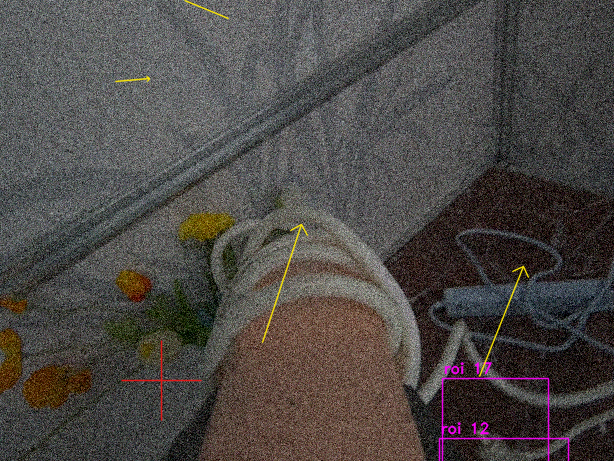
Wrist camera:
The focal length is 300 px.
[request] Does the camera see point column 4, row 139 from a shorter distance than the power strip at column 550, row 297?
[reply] Yes
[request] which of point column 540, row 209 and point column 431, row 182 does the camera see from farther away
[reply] Point column 431, row 182
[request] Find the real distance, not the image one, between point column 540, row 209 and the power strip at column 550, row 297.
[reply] 248 mm
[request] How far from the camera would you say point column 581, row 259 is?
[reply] 519 mm
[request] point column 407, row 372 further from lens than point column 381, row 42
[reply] No
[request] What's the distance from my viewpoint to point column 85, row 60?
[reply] 325 mm
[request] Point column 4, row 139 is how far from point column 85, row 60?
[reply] 110 mm
